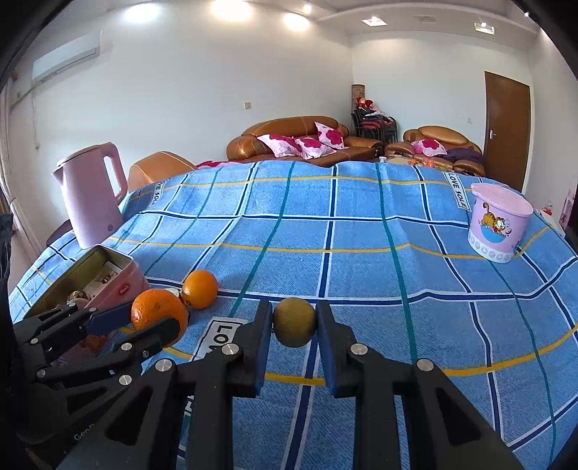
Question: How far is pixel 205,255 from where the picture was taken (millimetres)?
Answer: Roughly 273 mm.

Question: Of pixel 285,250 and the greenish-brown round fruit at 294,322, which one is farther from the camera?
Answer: Pixel 285,250.

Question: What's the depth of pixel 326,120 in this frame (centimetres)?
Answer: Roughly 296.2 cm.

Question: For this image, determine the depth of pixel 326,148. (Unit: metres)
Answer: Roughly 2.422 m.

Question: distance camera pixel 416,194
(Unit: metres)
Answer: Roughly 0.318 m.

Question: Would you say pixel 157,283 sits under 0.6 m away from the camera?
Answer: Yep.

